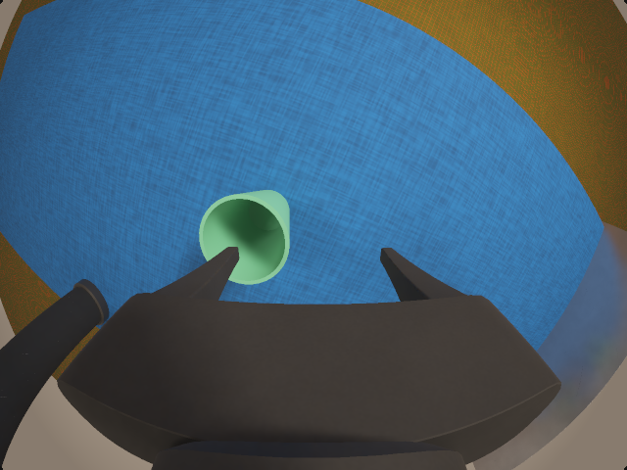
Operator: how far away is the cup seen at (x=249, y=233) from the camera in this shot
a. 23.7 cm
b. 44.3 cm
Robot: a
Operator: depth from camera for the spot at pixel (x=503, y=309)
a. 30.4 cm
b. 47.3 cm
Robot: a
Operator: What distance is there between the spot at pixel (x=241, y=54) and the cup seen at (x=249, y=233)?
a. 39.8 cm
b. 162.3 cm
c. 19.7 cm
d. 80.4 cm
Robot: c
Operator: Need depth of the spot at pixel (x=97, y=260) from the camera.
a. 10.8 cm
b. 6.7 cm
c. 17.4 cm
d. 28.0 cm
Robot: d
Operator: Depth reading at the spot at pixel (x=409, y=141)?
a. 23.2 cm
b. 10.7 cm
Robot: a
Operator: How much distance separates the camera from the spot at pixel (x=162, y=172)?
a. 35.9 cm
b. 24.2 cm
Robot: b
